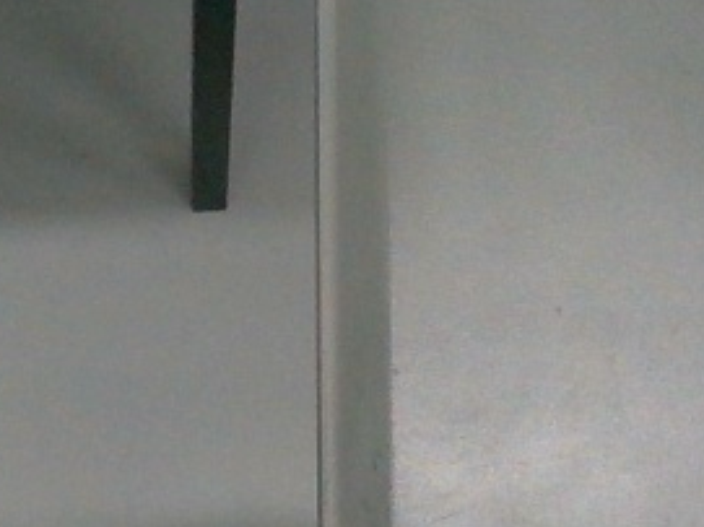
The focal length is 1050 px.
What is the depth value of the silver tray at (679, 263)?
4.6 in.

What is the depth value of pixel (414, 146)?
5.3 in.

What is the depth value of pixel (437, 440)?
4.7 in.

